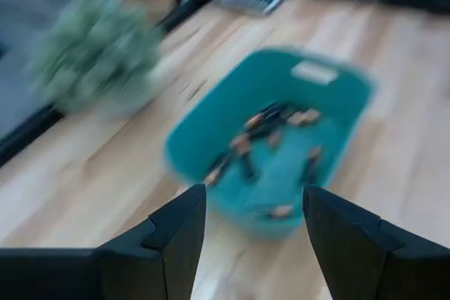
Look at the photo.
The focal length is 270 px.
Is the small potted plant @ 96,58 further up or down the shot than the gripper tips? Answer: up
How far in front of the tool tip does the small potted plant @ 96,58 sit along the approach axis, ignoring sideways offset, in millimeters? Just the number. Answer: 215
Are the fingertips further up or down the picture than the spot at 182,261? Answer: up
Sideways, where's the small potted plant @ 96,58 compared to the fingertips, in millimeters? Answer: left 159
